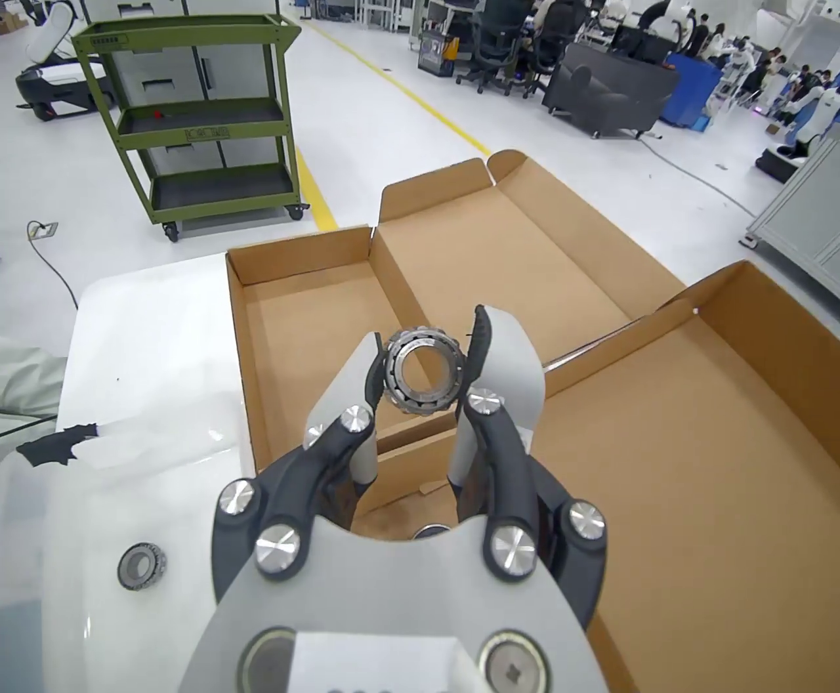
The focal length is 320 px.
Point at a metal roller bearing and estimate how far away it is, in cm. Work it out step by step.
Location: (409, 400)
Edges: (420, 414), (427, 327)
Size in pixels = √((427 - 420)² + (414 - 327)²) = 87 px
Actual size ≈ 3.3 cm
Distance from the camera = focal length · actual size / size in pixels = 320 · 3.3 / 87 = 12.1 cm
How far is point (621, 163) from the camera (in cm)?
247.0
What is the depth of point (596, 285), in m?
0.37
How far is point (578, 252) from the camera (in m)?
0.39
